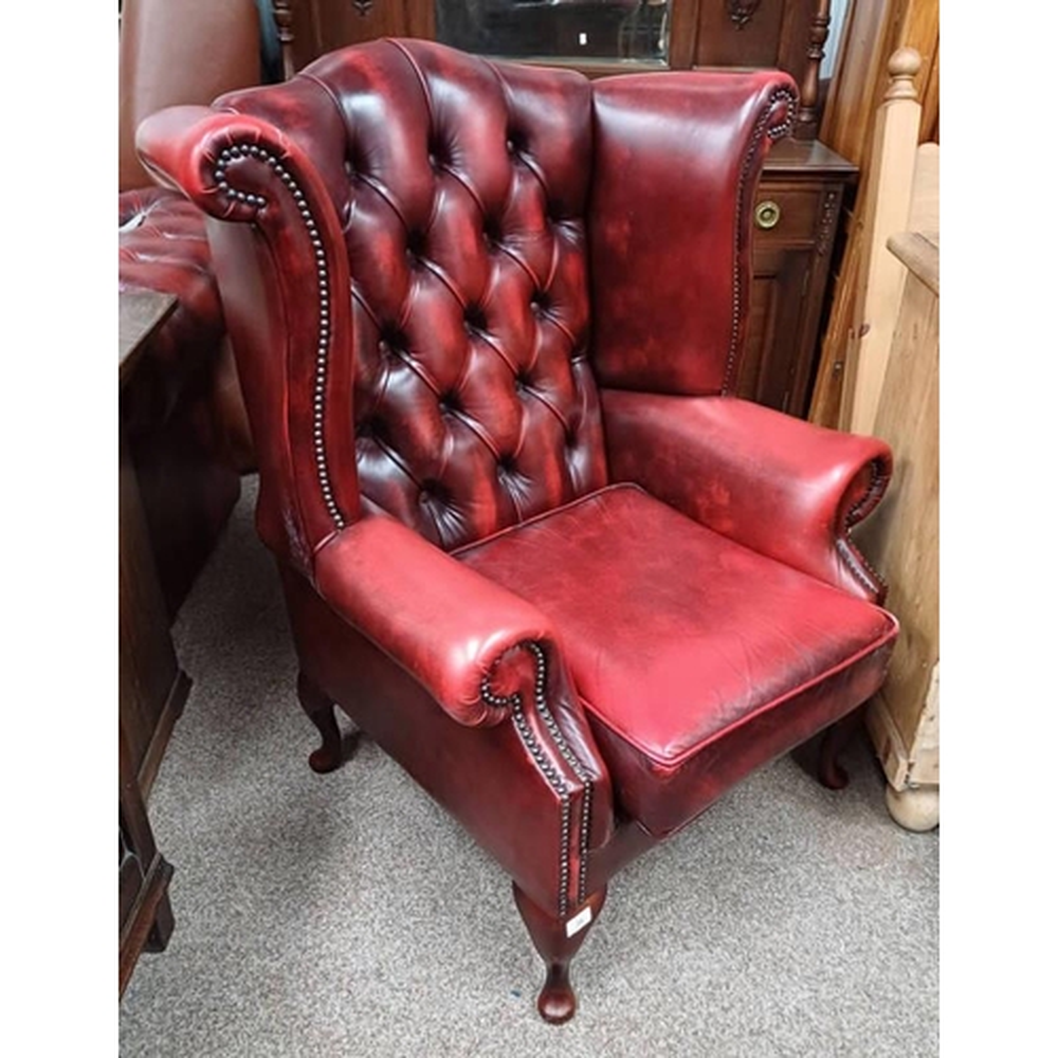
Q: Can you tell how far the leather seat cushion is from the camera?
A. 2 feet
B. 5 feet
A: B.
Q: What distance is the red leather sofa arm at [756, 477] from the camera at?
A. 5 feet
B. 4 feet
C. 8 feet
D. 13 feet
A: A.
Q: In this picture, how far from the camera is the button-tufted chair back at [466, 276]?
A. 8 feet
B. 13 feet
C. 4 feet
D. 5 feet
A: D.
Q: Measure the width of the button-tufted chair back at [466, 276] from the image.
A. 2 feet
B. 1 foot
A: A.
